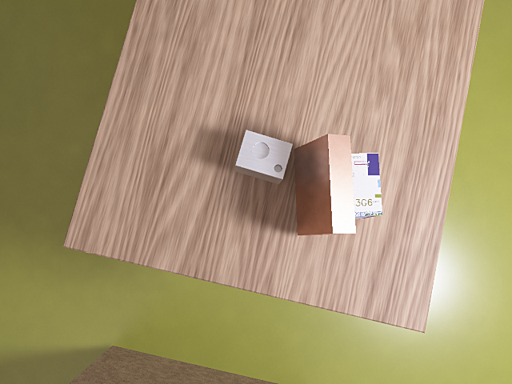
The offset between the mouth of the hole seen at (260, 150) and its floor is 0.5 cm.
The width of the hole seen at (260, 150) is 2.6 cm.
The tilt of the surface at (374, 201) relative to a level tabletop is 0 degrees.
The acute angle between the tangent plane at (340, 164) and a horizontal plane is 19 degrees.
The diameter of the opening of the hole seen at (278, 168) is 1.2 cm.
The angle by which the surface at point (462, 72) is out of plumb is 90 degrees.
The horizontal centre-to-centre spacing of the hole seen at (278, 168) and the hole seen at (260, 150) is 3.8 cm.
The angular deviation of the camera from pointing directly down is 8 degrees.
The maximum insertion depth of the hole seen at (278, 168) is 1.1 cm.
